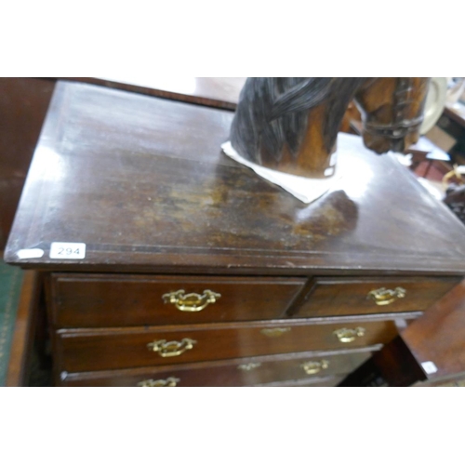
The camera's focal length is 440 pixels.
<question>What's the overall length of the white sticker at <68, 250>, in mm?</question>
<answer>50 mm</answer>
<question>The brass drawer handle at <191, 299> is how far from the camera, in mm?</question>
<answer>768 mm</answer>
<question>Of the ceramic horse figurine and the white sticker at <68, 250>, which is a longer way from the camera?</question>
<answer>the ceramic horse figurine</answer>
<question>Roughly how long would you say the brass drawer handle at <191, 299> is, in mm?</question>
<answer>100 mm</answer>
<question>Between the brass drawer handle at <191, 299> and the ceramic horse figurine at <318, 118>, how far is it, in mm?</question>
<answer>405 mm</answer>
